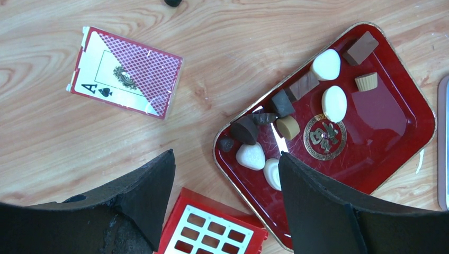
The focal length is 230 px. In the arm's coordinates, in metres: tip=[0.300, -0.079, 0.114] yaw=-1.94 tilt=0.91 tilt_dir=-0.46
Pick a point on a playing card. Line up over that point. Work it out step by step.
Playing card: at (126, 72)
Going straight down, the gripper lands at: (216, 147)
Gap right in the picture ≈ -0.087 m
Gap up in the picture ≈ 0.070 m
Picture right, in the arm's axes = (cos(yaw), sin(yaw)) = (cos(-1.94), sin(-1.94)) = (-0.361, -0.933)
Picture up, in the arm's axes = (-sin(yaw), cos(yaw)) = (0.933, -0.361)
Move = gap right × picture right + gap up × picture up = -0.087 × (-0.361, -0.933) + 0.070 × (0.933, -0.361) = (0.097, 0.056) m
New position = tip + move = (0.300, -0.079) + (0.097, 0.056) = (0.397, -0.023) m
Distance to move = √(0.097² + 0.056²) = 0.112 m
Lined up already (within 0.02 m)? 0.112 ≥ 0.02, so no
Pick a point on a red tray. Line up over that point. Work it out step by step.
Red tray: at (385, 129)
Going straight down, the gripper lands at: (216, 147)
Gap right in the picture ≈ 0.211 m
Gap up in the picture ≈ 0.022 m
Picture right, in the arm's axes = (cos(yaw), sin(yaw)) = (cos(-1.94), sin(-1.94)) = (-0.361, -0.933)
Picture up, in the arm's axes = (-sin(yaw), cos(yaw)) = (0.933, -0.361)
Move = gap right × picture right + gap up × picture up = 0.211 × (-0.361, -0.933) + 0.022 × (0.933, -0.361) = (-0.056, -0.205) m
New position = tip + move = (0.300, -0.079) + (-0.056, -0.205) = (0.244, -0.284) m
Distance to move = √((-0.056)² + (-0.205)²) = 0.213 m
Lined up already (within 0.02 m)? 0.213 ≥ 0.02, so no
